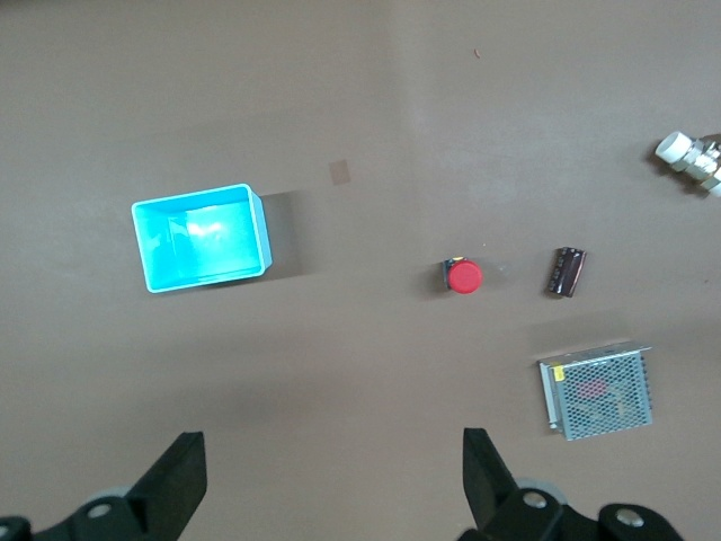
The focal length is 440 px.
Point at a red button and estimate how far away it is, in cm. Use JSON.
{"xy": [464, 275], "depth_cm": 49.7}
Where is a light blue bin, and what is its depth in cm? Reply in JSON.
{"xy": [201, 237], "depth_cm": 58.1}
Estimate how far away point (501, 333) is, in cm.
57.8
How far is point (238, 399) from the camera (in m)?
0.597
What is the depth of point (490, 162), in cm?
56.1
